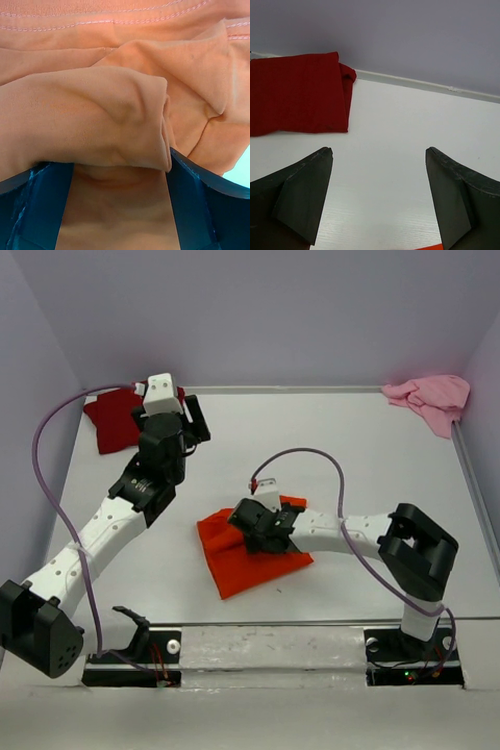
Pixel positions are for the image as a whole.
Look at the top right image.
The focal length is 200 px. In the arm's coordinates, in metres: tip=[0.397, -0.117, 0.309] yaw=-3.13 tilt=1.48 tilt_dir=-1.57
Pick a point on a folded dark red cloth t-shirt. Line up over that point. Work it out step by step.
Folded dark red cloth t-shirt: at (291, 94)
Where the gripper would land: (357, 220)
Gap right in the picture ≈ -0.173 m
Gap up in the picture ≈ 0.256 m
Picture right, in the arm's axes = (cos(yaw), sin(yaw)) = (cos(-3.13), sin(-3.13)) = (-1.000, -0.012)
Picture up, in the arm's axes = (-sin(yaw), cos(yaw)) = (0.012, -1.000)
Move = gap right × picture right + gap up × picture up = -0.173 × (-1.000, -0.012) + 0.256 × (0.012, -1.000) = (0.176, -0.254) m
Target = tip + move = (0.397, -0.117) + (0.176, -0.254) = (0.573, -0.371) m
Length of the move = √(0.176² + (-0.254)²) = 0.309 m
Lined up to begin with (within 0.02 m)? 0.309 ≥ 0.02, so no
